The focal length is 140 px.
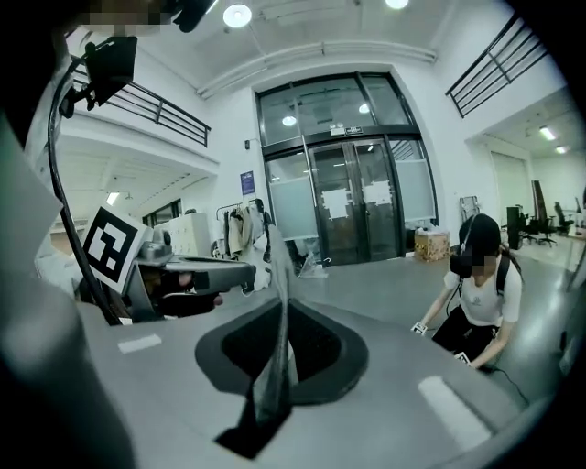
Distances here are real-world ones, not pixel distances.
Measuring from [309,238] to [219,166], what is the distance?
2.510 meters

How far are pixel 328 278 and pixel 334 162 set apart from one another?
2.161m

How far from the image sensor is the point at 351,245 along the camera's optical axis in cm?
259.4

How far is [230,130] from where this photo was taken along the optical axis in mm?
2561

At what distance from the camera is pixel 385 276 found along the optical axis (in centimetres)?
185.9

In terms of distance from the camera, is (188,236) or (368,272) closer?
(368,272)

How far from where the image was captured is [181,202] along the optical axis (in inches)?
119.93

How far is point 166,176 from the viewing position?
2.512 meters

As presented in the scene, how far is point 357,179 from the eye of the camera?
242.7 cm

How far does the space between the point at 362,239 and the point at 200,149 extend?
11.776 feet

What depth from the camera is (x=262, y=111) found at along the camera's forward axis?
273.0cm

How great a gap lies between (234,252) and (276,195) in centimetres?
141.3

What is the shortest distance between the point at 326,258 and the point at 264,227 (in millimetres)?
1351

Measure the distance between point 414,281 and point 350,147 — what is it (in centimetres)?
255.8

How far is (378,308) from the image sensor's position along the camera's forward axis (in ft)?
4.044

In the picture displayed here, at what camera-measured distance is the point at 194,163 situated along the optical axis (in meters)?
2.109

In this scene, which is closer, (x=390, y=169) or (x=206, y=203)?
(x=390, y=169)

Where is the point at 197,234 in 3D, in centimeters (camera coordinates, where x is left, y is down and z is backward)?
(196.9, 9.0, -258.4)

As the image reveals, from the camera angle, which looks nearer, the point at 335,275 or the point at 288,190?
the point at 335,275

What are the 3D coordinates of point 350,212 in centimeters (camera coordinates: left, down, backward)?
(-113.8, -32.4, -253.2)

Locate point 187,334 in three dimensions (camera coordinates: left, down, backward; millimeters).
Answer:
(1168, 1183, -1110)
